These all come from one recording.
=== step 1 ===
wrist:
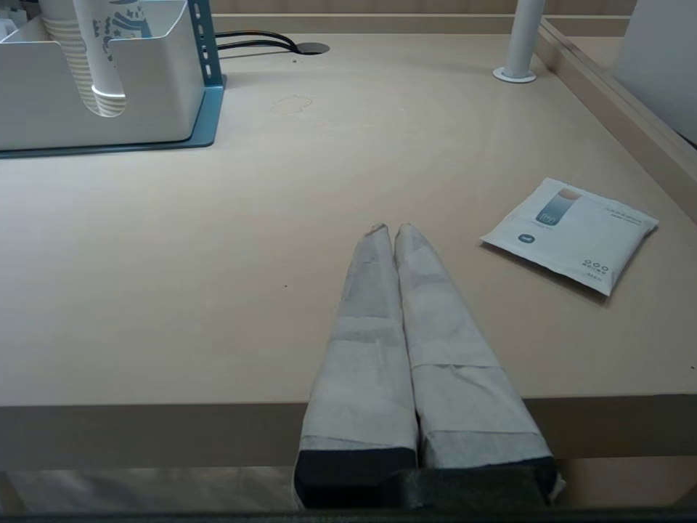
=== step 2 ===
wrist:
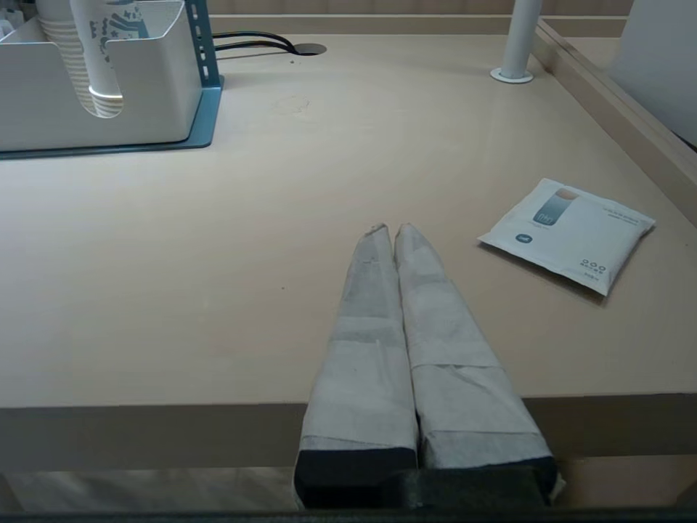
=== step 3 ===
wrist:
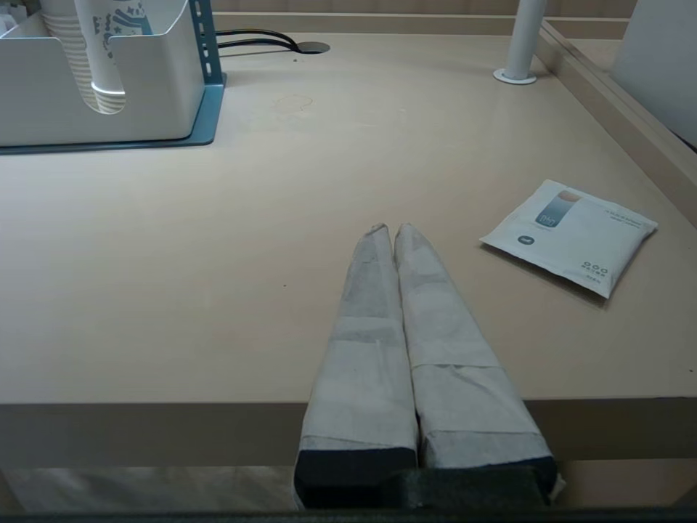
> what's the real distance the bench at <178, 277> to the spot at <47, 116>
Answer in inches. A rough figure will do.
10 inches
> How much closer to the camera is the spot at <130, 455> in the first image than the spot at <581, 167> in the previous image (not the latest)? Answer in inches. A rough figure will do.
6 inches
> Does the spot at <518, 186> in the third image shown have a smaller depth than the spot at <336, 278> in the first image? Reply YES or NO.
NO
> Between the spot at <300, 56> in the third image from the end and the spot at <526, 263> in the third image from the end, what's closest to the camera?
the spot at <526, 263> in the third image from the end
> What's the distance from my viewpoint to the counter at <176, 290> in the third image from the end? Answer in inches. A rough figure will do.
13 inches
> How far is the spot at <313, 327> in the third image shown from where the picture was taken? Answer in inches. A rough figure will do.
12 inches
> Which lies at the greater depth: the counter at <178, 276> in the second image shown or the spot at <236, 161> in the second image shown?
the spot at <236, 161> in the second image shown
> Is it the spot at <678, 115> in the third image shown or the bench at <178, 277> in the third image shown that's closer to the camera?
the bench at <178, 277> in the third image shown
